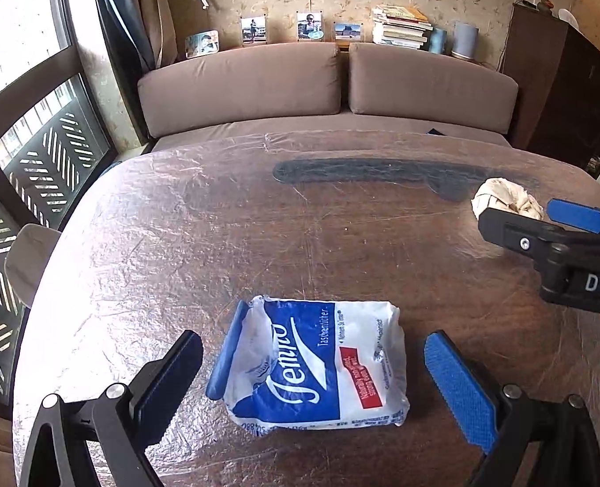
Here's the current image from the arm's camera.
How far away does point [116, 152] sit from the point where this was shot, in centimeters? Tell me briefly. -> From the viewpoint of this photo, point [116, 152] is 117.1 centimeters away.
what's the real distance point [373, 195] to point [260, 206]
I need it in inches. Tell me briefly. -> As the crow flies, point [373, 195] to point [260, 206] is 3.1 inches.
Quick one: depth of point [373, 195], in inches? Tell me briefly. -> The camera sees point [373, 195] at a depth of 7.3 inches.
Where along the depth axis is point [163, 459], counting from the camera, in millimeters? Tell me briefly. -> The range from the camera to point [163, 459] is 87 millimeters.
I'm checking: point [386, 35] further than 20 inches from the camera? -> Yes
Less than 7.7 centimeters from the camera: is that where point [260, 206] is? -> No
